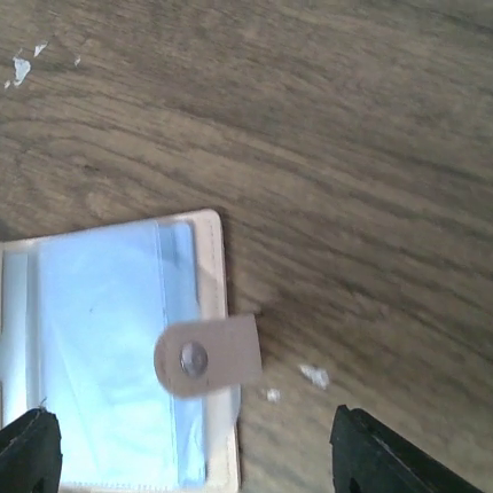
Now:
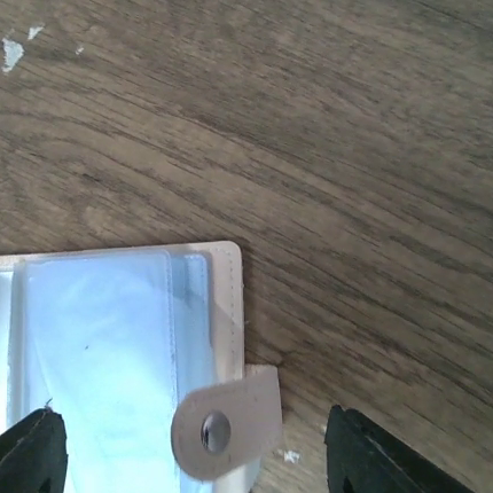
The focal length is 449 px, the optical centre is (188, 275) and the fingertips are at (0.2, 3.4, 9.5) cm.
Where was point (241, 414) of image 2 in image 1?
[217, 345]
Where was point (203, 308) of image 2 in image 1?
[189, 270]
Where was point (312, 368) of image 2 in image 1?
[288, 315]
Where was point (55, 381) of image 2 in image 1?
[66, 342]
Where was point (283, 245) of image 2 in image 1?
[257, 210]
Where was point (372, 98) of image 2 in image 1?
[327, 76]
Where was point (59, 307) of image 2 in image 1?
[67, 279]
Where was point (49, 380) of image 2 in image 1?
[61, 342]
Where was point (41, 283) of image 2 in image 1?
[52, 259]
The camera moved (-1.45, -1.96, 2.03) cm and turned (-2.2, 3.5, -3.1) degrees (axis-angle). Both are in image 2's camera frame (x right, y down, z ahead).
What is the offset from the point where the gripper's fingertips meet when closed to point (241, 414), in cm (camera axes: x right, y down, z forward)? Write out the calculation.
Same point in image 1: (217, 345)
Lens distortion: small
With the camera's turn undone = (217, 345) rotated by (2.2, -3.5, 3.1) degrees = (186, 328)
Disparity in y = 328 - 414 = -86 px
Pixels from centre = 328 - 275 = 53 px
Depth = (focal length * move down - pixels from centre * move ahead) / disparity = (449 * (-1.96) - 53 * 2.03) / (-86) = (-880.04 - 107.59) / (-86) = -987.63 / (-86) = 11.5 cm
Right of the camera = (x - centre x) * depth / focal length = (241 - 188) * 11.5 / 449 = 1.4 cm
Down from the camera = (y - centre y) * depth / focal length = (414 - 275) * 11.5 / 449 = 3.6 cm
Offset = (right, down, depth) - fingertips = (1.4, 3.6, 11.5) - (0.2, 3.4, 9.5) = (1.2, 0.2, 2.0) cm
Would closing now pinch that exact spot? no
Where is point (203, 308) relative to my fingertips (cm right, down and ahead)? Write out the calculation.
Same point in image 1: (189, 270)
Lens distortion: small
With the camera's turn undone = (189, 270) rotated by (2.2, -3.5, 3.1) degrees = (162, 252)
Disparity in y = 252 - 308 = -56 px
Pixels from centre = 252 - 275 = -23 px
Depth = (focal length * move down - pixels from centre * move ahead) / disparity = (449 * (-1.96) - (-23) * 2.03) / (-56) = (-880.04 - (-46.69)) / (-56) = -833.35 / (-56) = 14.9 cm
Right of the camera = (x - centre x) * depth / focal length = (203 - 188) * 14.9 / 449 = 0.5 cm
Down from the camera = (y - centre y) * depth / focal length = (308 - 275) * 14.9 / 449 = 1.1 cm
Offset = (right, down, depth) - fingertips = (0.5, 1.1, 14.9) - (0.2, 3.4, 9.5) = (0.3, -2.3, 5.4) cm
Would closing now pinch that exact spot? no
